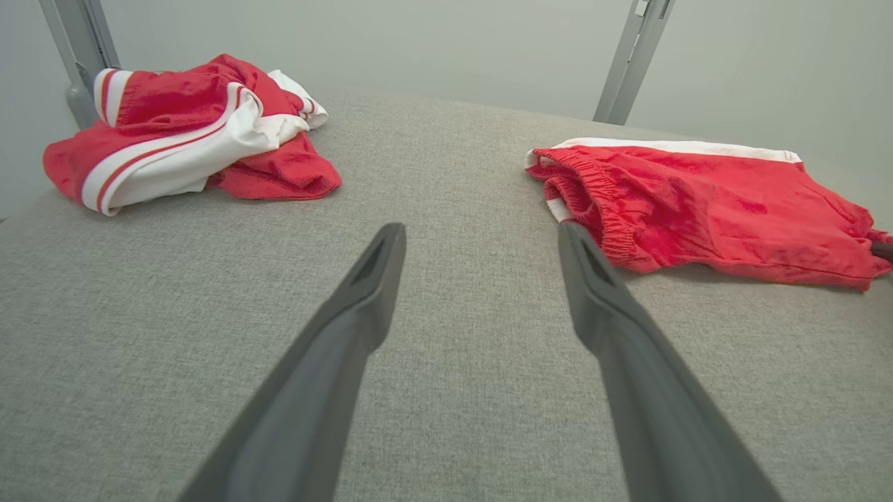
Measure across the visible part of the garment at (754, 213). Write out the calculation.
Real span ~ 27.6 cm
Endpoints: (545, 197), (872, 223)
Span in pixels = sqrt((872 - 545)**2 + (223 - 197)**2) = 328 px
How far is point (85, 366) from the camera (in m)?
0.169
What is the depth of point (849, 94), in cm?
76.6
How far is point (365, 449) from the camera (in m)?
0.164
